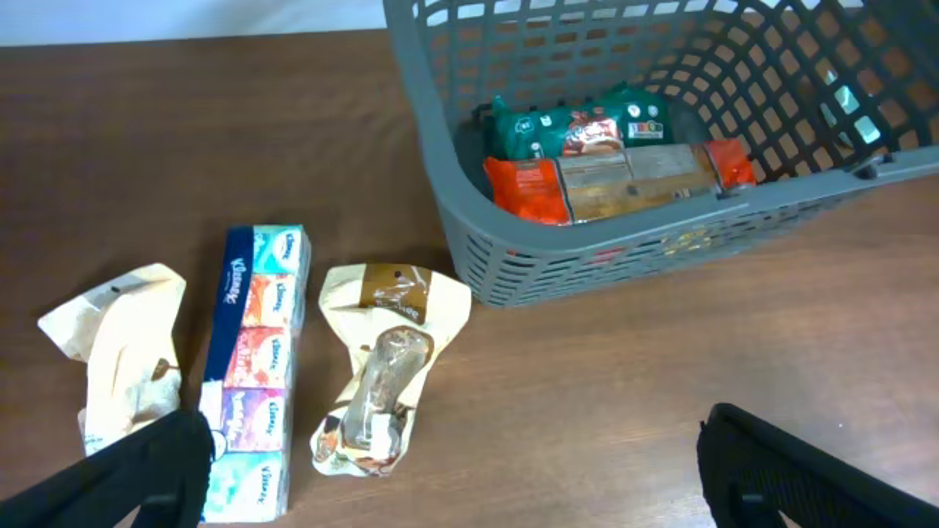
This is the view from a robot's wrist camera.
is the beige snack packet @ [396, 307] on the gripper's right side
No

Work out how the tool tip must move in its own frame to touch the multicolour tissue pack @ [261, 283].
19.8 cm to the left, 14.2 cm down, 32.5 cm forward

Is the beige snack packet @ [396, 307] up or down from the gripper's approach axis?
Down

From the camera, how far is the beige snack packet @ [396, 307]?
About 46.6 cm

